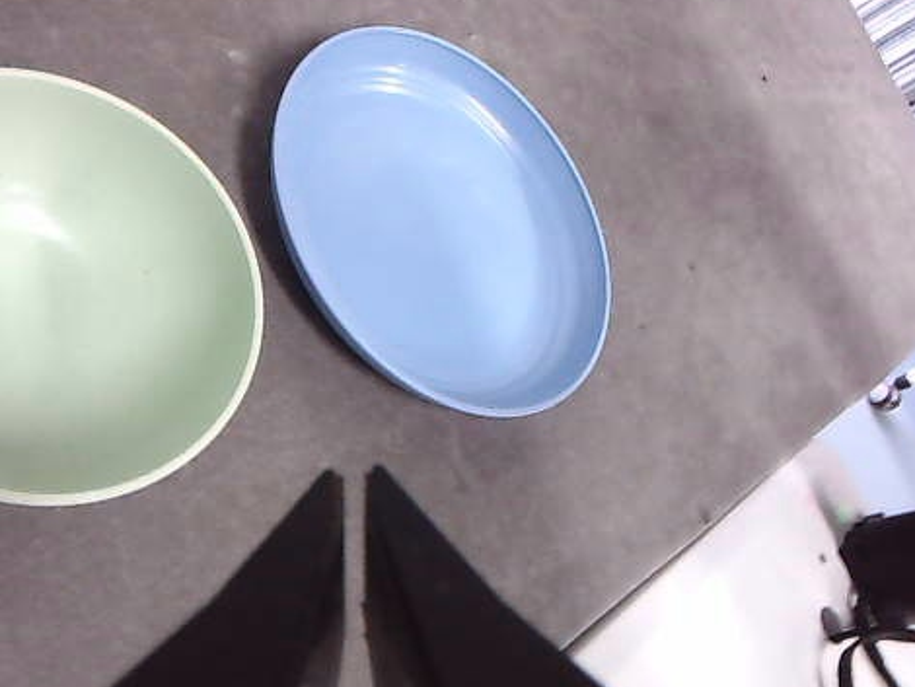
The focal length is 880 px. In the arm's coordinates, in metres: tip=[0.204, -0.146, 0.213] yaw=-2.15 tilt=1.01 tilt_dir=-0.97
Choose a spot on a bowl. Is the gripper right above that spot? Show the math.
Bowl: pixel (22, 290)
Spot straight below the gripper: (23, 674)
Error right in the image ≈ -0.026 m
Error up in the image ≈ 0.118 m
Image right, in the arm's axes = (cos(yaw), sin(yaw)) = (cos(-2.15), sin(-2.15)) = (-0.547, -0.837)
Image up, in the arm's axes = (-sin(yaw), cos(yaw)) = (0.837, -0.547)
Move = error right * image right + error up * image up = -0.026 * (-0.547, -0.837) + 0.118 * (0.837, -0.547) = (0.113, -0.043) m
New position = tip + move = (0.204, -0.146) + (0.113, -0.043) = (0.317, -0.189) m
Distance to move = sqrt(0.113^2 + (-0.043)^2) = 0.121 m
Lined up (within 0.02 m)? 0.121 >= 0.02, so no
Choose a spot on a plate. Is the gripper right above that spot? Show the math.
Plate: pixel (442, 228)
Spot straight below the gripper: (23, 674)
Error right in the image ≈ 0.160 m
Error up in the image ≈ 0.211 m
Image right, in the arm's axes = (cos(yaw), sin(yaw)) = (cos(-2.15), sin(-2.15)) = (-0.547, -0.837)
Image up, in the arm's axes = (-sin(yaw), cos(yaw)) = (0.837, -0.547)
Move = error right * image right + error up * image up = 0.160 * (-0.547, -0.837) + 0.211 * (0.837, -0.547) = (0.089, -0.249) m
New position = tip + move = (0.204, -0.146) + (0.089, -0.249) = (0.293, -0.395) m
Distance to move = sqrt(0.089^2 + (-0.249)^2) = 0.264 m
Lined up (within 0.02 m)? 0.264 >= 0.02, so no
